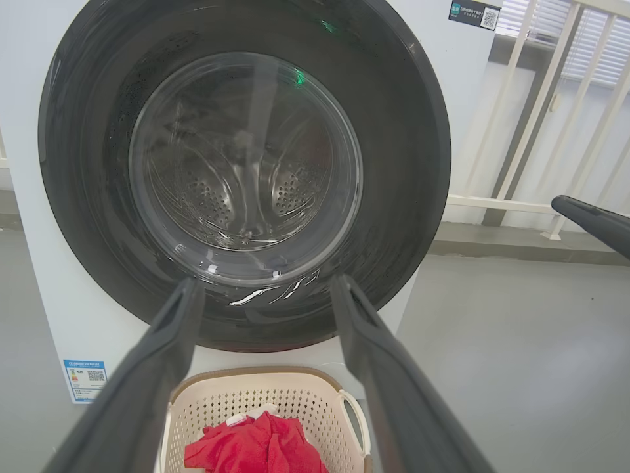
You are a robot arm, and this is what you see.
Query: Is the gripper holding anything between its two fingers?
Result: No, the fingers are open and nothing is held between them.
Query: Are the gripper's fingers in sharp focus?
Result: No, the fingers look blurry compared with the things behind them.
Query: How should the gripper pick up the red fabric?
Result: Pinch a raised fold and lift
Query: Between pixel 176,152 and pixel 130,142, what's the distance? I need it in cm.
Result: ~6.2 centimeters.
